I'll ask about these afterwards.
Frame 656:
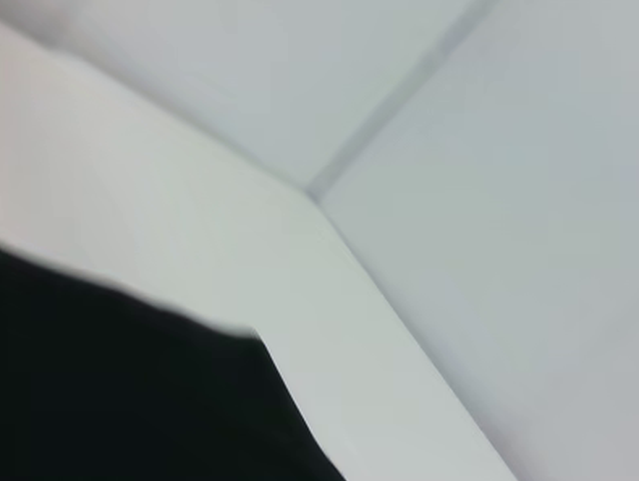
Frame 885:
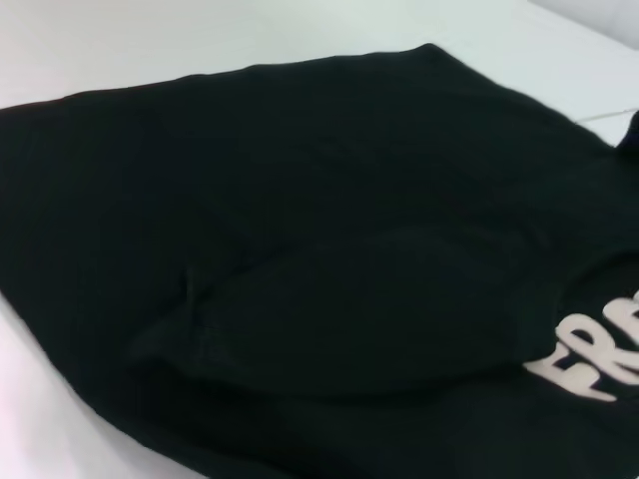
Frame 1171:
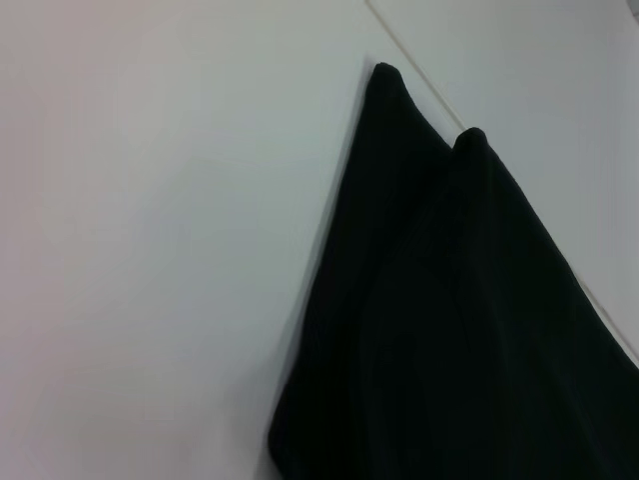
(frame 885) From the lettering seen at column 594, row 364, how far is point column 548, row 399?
0.045m

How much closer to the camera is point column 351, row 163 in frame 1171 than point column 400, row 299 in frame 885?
0.083m

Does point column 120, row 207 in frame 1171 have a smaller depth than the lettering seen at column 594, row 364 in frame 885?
Yes

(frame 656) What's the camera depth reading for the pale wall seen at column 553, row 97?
1.062m

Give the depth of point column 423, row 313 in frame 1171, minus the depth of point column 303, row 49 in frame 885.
-0.364m

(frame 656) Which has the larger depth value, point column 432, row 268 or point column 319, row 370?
Point column 432, row 268

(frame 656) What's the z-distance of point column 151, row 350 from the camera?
0.598m

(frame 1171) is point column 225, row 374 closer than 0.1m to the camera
No

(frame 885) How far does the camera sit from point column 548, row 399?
0.297m

